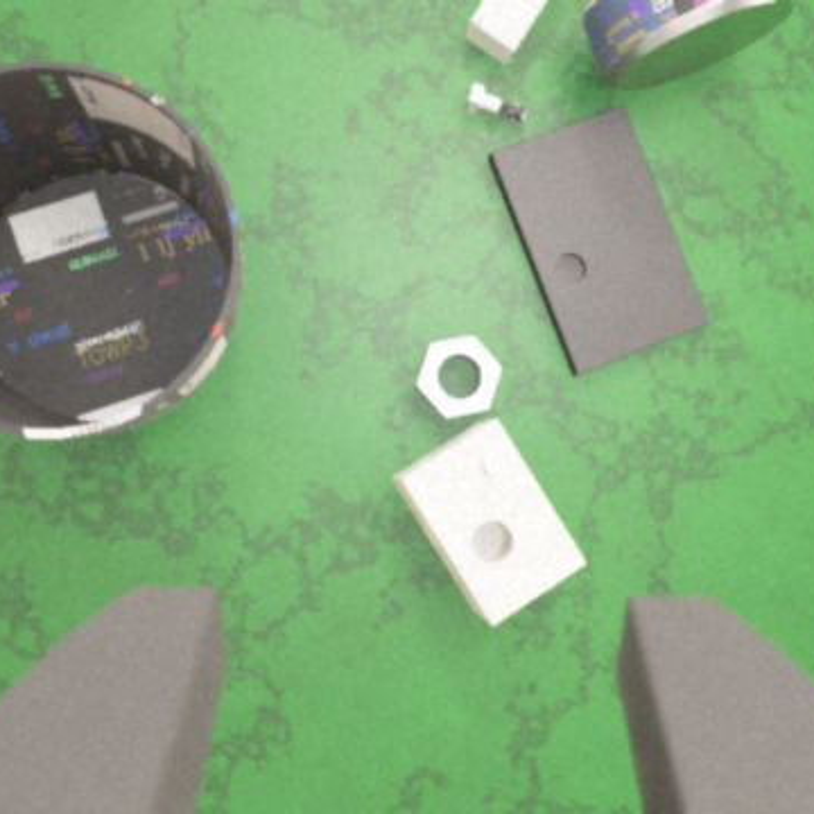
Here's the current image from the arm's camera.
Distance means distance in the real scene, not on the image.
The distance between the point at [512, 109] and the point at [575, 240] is 7 centimeters.
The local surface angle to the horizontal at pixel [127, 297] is 0°.
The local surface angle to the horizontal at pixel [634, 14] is 56°.
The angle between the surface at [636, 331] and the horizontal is 0°.
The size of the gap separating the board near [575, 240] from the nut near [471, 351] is 3 centimeters.
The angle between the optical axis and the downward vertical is 7°.
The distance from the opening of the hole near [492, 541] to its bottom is 2 centimeters.
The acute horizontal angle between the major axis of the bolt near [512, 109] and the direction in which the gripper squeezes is 16°.
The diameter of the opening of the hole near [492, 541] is 2 centimeters.
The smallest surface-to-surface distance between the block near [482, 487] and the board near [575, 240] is 5 centimeters.
